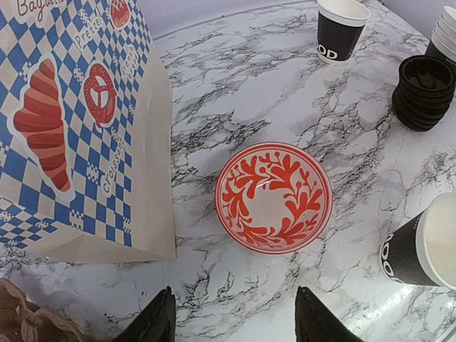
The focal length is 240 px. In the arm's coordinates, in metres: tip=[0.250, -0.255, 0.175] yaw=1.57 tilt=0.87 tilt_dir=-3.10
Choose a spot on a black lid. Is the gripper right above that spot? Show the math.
Black lid: at (426, 76)
Going straight down, the gripper lands at: (244, 288)
Offset right in the picture: about 0.285 m
Offset up in the picture: about 0.247 m
Picture right, in the arm's axes = (cos(yaw), sin(yaw)) = (cos(1.57), sin(1.57)) = (0.001, 1.000)
Picture up, in the arm's axes = (-sin(yaw), cos(yaw)) = (-1.000, 0.001)
Move = offset right * picture right + offset up * picture up = 0.285 * (0.001, 1.000) + 0.247 * (-1.000, 0.001) = (-0.247, 0.285) m
Target = tip + move = (0.250, -0.255) + (-0.247, 0.285) = (0.003, 0.030) m
Distance to move = sqrt((-0.247)^2 + 0.285^2) = 0.377 m
Lined up (within 0.02 m)? 0.377 >= 0.02, so no
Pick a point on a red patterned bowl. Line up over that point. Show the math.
Red patterned bowl: at (274, 192)
Going straight down, the gripper lands at: (244, 288)
Offset right in the picture: about 0.038 m
Offset up in the picture: about 0.107 m
Picture right, in the arm's axes = (cos(yaw), sin(yaw)) = (cos(1.57), sin(1.57)) = (0.001, 1.000)
Picture up, in the arm's axes = (-sin(yaw), cos(yaw)) = (-1.000, 0.001)
Move = offset right * picture right + offset up * picture up = 0.038 * (0.001, 1.000) + 0.107 * (-1.000, 0.001) = (-0.107, 0.038) m
Target = tip + move = (0.250, -0.255) + (-0.107, 0.038) = (0.143, -0.217) m
Distance to move = sqrt((-0.107)^2 + 0.038^2) = 0.114 m
Lined up before the move (within 0.02 m)? 0.114 >= 0.02, so no
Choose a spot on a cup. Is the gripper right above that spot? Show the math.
Cup: at (343, 18)
Going straight down, the gripper lands at: (244, 288)
Offset right in the picture: about 0.164 m
Offset up in the picture: about 0.338 m
Picture right, in the arm's axes = (cos(yaw), sin(yaw)) = (cos(1.57), sin(1.57)) = (0.001, 1.000)
Picture up, in the arm's axes = (-sin(yaw), cos(yaw)) = (-1.000, 0.001)
Move = offset right * picture right + offset up * picture up = 0.164 * (0.001, 1.000) + 0.338 * (-1.000, 0.001) = (-0.338, 0.164) m
Target = tip + move = (0.250, -0.255) + (-0.338, 0.164) = (-0.088, -0.091) m
Distance to move = sqrt((-0.338)^2 + 0.164^2) = 0.376 m
Lined up (within 0.02 m)? 0.376 >= 0.02, so no
